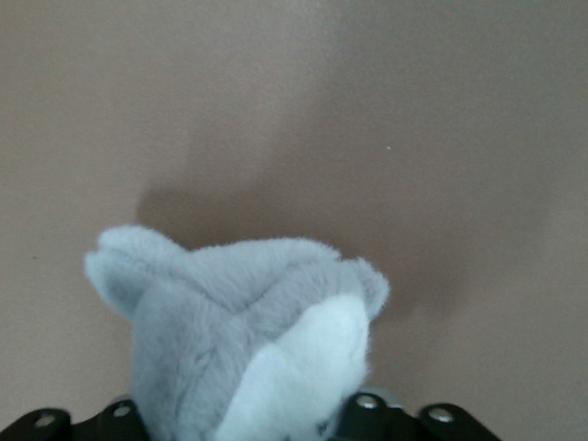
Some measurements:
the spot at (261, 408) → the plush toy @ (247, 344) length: 1.9cm.
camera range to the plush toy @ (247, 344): 12.4cm.
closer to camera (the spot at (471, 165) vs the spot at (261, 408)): The spot at (261, 408).
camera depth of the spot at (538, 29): 14.3cm.
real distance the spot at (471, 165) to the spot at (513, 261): 4.2cm.
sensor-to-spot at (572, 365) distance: 16.7cm.
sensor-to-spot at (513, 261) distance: 15.9cm.
